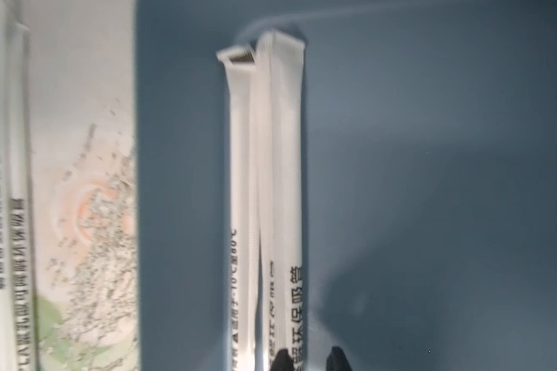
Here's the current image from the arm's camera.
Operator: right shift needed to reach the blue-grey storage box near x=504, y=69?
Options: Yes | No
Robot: Yes
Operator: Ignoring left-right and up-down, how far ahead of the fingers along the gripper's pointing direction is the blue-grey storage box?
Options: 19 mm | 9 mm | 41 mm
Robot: 41 mm
